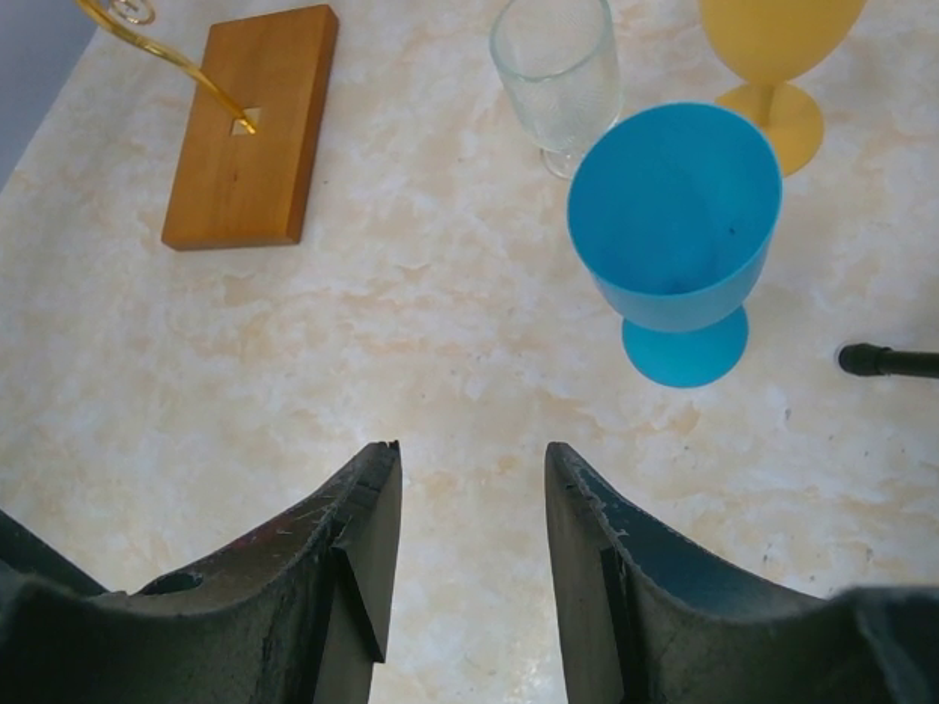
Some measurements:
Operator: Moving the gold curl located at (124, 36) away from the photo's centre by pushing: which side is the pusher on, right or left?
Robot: right
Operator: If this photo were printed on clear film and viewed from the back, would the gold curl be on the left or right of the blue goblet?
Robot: right
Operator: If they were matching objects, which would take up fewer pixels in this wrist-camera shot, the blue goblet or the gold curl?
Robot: the gold curl
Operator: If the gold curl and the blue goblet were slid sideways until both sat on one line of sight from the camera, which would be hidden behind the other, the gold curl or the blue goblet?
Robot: the gold curl
